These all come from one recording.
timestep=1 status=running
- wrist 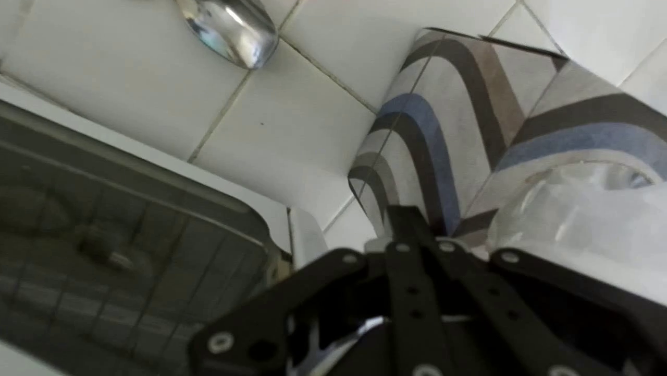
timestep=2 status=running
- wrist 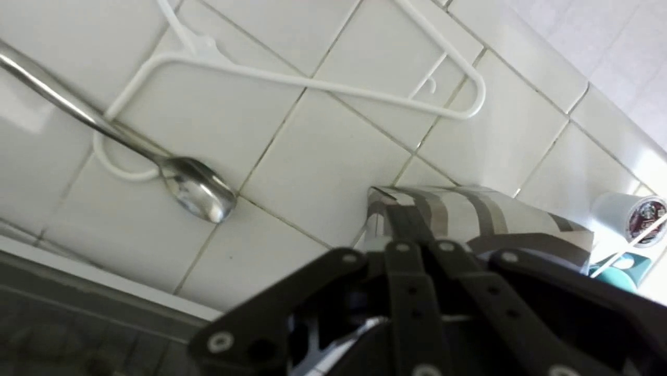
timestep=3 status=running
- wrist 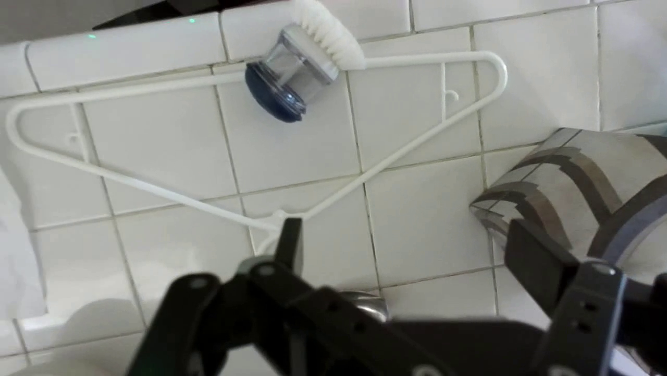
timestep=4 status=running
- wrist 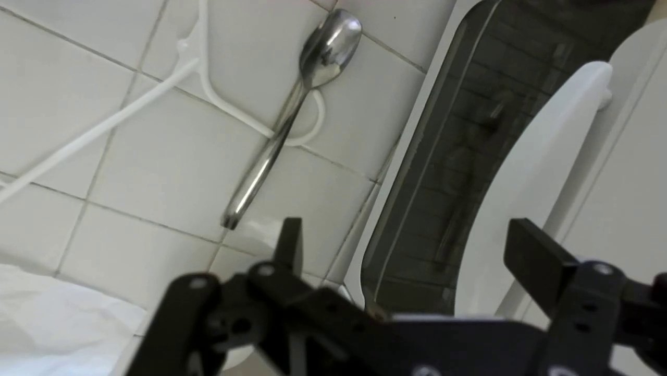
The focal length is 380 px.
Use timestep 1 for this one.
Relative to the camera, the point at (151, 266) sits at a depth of 211 mm.
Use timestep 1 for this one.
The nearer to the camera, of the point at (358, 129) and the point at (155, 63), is the point at (155, 63).
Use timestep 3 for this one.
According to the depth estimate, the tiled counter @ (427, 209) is 357 mm from the camera.
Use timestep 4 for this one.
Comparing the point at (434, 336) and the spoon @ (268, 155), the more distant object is the spoon @ (268, 155).
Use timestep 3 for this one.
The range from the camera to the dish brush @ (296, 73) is 283 mm.
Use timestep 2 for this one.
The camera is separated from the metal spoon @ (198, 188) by 290 mm.
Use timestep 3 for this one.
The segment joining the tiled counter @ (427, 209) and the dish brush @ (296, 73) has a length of 172 mm.
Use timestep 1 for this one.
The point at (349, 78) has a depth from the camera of 251 mm.
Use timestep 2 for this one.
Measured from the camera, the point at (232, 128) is 311 mm away.
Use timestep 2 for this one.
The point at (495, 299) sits 94 mm from the camera.
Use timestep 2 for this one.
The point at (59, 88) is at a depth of 279 mm.
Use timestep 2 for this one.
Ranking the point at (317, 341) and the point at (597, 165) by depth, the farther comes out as the point at (597, 165).
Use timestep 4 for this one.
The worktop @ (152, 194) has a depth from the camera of 319 mm.
